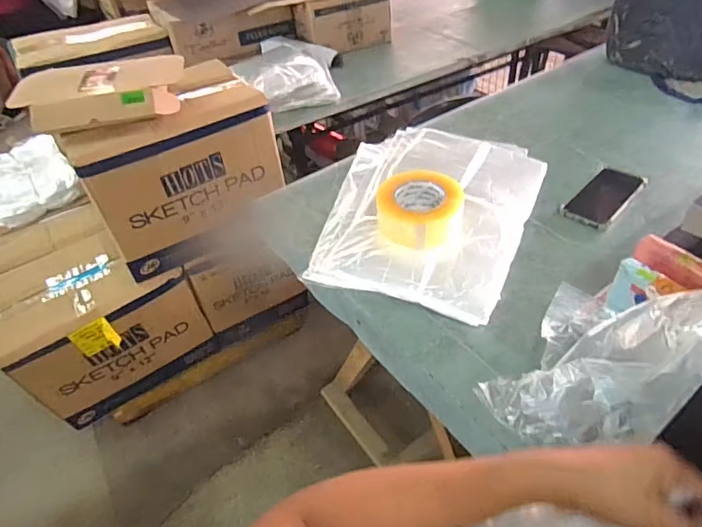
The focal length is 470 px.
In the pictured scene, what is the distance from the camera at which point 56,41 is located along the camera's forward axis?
5.901 ft

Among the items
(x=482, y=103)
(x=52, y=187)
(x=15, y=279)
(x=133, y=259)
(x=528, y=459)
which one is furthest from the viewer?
(x=52, y=187)

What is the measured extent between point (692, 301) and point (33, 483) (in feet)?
5.912

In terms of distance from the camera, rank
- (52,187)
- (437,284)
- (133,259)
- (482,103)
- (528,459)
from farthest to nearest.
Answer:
(52,187) → (133,259) → (482,103) → (437,284) → (528,459)

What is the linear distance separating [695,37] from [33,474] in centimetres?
216.0

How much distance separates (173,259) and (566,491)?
47.78 inches

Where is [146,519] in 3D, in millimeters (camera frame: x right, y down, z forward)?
(-620, 779, 1457)

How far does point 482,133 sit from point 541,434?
694mm

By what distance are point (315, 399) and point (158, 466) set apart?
53.8cm

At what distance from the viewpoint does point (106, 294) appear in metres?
1.362

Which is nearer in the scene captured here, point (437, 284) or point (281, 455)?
point (437, 284)

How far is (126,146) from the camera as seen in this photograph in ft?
3.664

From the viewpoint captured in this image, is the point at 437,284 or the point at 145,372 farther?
the point at 145,372

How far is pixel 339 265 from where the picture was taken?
706mm

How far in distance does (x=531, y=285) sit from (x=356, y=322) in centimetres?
26.5

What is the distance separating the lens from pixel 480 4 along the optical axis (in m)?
2.437

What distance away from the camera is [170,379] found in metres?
1.624

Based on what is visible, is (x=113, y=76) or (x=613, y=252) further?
(x=113, y=76)

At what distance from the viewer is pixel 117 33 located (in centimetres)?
182.7

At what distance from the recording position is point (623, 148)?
0.941 meters

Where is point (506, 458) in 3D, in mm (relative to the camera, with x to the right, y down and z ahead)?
(114, 143, 341)

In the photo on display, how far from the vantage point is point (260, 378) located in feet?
5.384

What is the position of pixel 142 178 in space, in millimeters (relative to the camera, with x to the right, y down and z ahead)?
(-501, -204, 1151)
